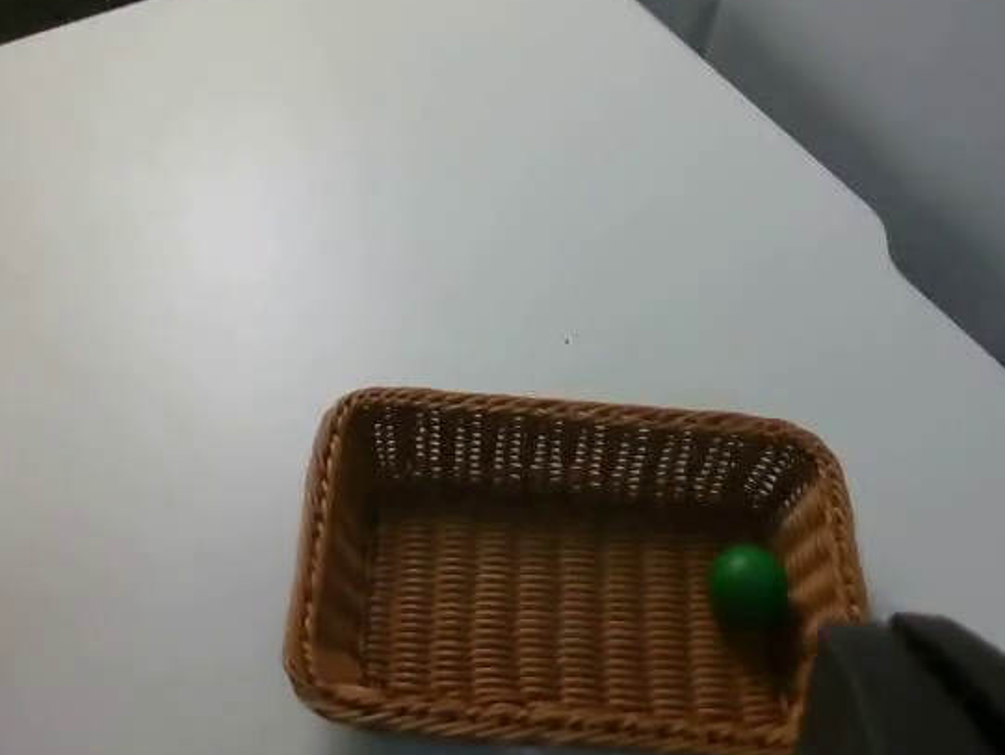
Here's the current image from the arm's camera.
I'd like the real length of the whole basket, please. (in centimetres) A rough figure will do.
Answer:
29cm
distance camera the ball
(in centimetres) A rough figure will do.
Answer:
62cm
